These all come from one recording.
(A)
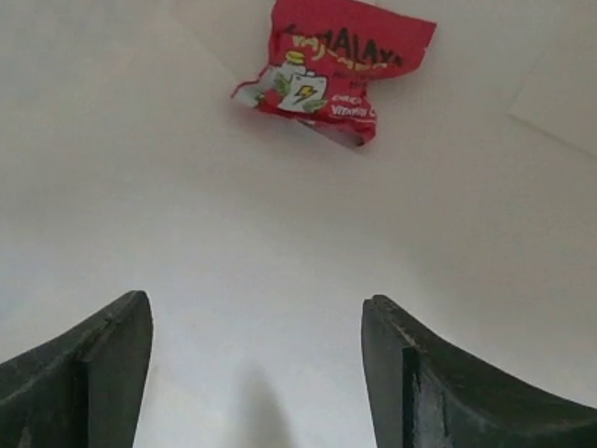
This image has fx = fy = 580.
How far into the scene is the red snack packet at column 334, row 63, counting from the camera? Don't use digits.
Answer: Twelve inches.
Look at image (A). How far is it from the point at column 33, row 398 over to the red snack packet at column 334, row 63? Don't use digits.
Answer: Eleven inches.
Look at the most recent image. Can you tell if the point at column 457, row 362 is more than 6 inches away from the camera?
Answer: No.
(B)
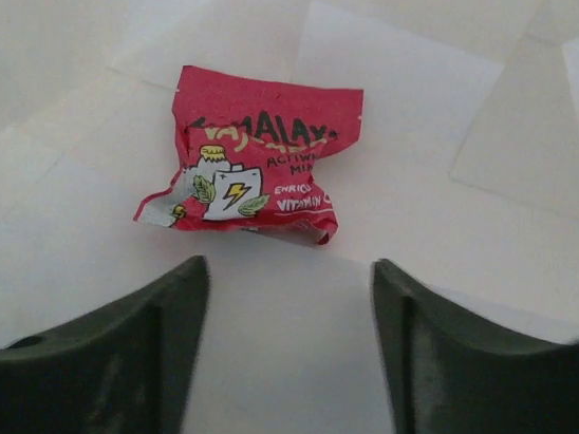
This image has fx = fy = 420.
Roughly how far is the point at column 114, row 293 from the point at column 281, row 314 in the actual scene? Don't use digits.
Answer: Two inches.
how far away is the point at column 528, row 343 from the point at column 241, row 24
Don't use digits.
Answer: Ten inches.
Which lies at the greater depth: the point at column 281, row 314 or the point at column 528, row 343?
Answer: The point at column 281, row 314.
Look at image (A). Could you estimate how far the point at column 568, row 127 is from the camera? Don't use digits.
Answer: Thirteen inches.
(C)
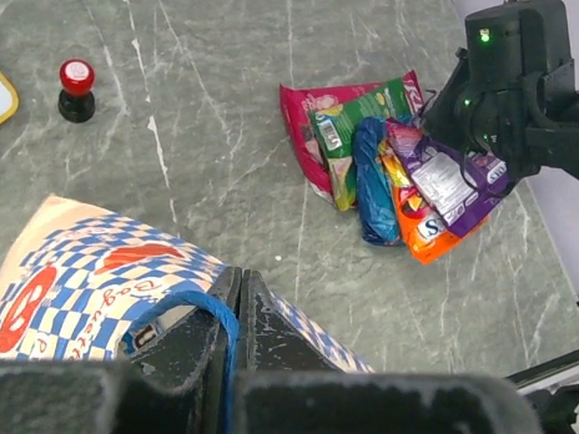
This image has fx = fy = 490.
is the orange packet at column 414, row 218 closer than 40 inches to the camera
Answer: Yes.
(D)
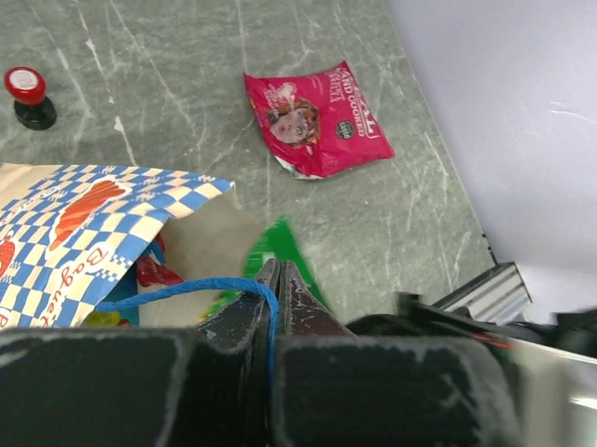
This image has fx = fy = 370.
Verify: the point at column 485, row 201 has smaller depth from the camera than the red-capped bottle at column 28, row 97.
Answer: No.
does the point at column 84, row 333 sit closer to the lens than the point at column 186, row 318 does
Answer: Yes.
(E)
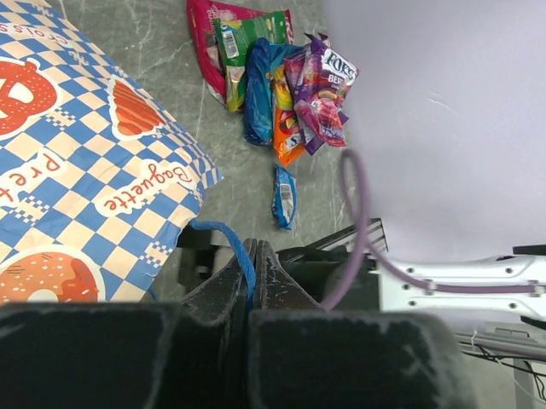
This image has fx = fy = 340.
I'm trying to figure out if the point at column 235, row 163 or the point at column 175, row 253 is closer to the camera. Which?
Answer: The point at column 175, row 253.
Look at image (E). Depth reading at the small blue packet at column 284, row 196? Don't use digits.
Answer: Twenty-four inches.
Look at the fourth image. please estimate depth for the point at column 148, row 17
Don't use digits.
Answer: Twenty-one inches.
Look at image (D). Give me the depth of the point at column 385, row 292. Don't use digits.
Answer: Twenty-four inches.
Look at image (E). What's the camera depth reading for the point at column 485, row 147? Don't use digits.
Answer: Twenty-seven inches.
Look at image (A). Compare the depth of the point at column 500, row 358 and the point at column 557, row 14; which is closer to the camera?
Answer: The point at column 500, row 358.
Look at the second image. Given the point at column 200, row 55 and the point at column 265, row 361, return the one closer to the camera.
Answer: The point at column 265, row 361.
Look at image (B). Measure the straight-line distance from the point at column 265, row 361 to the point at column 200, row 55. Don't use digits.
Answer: Seven inches.
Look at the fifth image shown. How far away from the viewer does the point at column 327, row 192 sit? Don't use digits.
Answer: Twenty-nine inches.
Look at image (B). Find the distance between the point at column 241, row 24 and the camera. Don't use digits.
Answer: Ten inches.
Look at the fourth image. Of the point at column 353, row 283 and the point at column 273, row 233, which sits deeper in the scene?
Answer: The point at column 353, row 283.
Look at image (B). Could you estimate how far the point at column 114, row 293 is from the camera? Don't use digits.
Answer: Six inches.
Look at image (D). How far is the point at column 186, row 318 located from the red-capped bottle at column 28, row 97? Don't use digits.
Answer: Twelve inches.
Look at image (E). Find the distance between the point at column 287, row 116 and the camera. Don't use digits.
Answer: Twenty-one inches.
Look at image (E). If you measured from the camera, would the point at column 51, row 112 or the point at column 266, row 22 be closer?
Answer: The point at column 51, row 112.
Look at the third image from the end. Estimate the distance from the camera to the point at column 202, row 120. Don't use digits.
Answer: Twenty-five inches.
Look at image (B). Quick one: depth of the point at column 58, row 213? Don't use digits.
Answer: Six inches.
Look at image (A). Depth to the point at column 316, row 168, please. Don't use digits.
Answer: Twelve inches.
